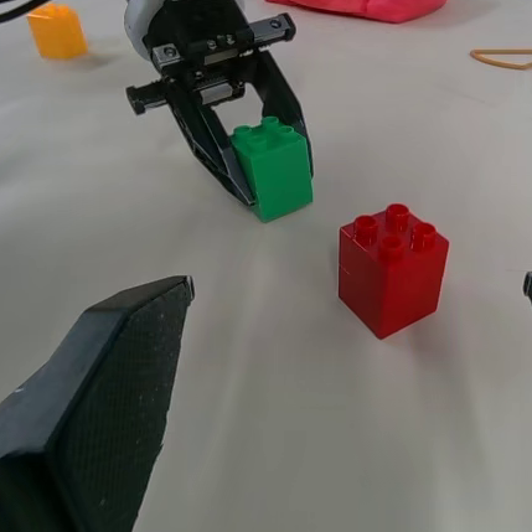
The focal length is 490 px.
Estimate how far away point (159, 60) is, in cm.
24.3
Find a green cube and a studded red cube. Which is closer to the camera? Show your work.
Green cube: pixel (269, 149), depth: about 23.8 cm
Studded red cube: pixel (391, 254), depth: about 17.5 cm
Comparison: 17.5 < 23.8
Closer to the camera: studded red cube
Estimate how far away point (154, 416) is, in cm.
8.0
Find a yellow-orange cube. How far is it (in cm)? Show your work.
Location: (55, 25)
Opposite edges: (35, 39), (80, 24)
Size in pixels = sqrt((80 - 35)^2 + (39 - 24)^2) = 47 px
Real size: about 4.2 cm
Distance from the camera = focal length * real size / size in pixels = 490 * 4.2 / 47 = 43.8 cm
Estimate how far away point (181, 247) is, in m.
0.238
